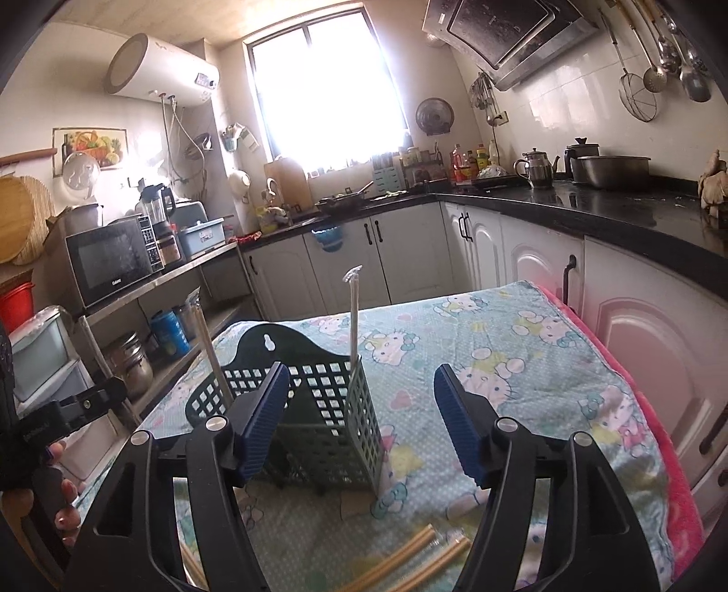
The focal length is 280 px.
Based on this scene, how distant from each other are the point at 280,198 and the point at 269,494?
1964 mm

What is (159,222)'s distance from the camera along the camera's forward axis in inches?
40.63

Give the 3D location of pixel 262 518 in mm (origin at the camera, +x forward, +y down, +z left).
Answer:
(206, 221, 101)

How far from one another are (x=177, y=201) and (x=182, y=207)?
50 mm

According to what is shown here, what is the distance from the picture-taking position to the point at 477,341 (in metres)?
0.41

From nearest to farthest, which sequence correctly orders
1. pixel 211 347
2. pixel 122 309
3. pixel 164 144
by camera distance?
pixel 211 347 < pixel 122 309 < pixel 164 144

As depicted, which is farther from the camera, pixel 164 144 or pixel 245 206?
pixel 245 206

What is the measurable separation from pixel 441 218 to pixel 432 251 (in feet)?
0.68

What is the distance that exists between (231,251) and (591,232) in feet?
5.91

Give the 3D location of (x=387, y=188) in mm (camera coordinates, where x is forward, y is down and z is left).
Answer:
(1969, -830, -195)

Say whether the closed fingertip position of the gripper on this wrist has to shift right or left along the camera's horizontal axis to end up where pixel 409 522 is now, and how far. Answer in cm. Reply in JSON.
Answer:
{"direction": "right", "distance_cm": 4.0}

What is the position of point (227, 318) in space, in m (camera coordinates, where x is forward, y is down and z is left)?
(1.389, 0.100, 0.728)

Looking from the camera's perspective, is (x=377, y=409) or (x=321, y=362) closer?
(x=321, y=362)

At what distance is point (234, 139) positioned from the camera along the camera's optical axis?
1747 millimetres

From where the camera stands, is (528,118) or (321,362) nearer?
(321,362)

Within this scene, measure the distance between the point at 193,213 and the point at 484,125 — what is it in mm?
2077

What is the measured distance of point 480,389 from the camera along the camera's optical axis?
12.34 inches

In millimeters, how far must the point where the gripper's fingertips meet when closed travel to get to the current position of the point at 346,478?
157

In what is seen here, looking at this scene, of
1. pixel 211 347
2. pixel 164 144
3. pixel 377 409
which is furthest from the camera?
pixel 164 144

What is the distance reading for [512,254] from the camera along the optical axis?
27.50 inches

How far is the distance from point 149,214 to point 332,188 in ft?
4.54

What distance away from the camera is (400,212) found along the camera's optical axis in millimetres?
1530

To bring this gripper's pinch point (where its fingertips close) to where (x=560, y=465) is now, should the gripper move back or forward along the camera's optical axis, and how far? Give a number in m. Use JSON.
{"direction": "back", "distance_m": 0.074}

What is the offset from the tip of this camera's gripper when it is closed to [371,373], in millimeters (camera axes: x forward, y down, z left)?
(281, 73, -14)

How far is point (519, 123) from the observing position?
3.799 ft

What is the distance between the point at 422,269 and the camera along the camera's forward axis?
1.65 meters

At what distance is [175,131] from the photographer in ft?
4.50
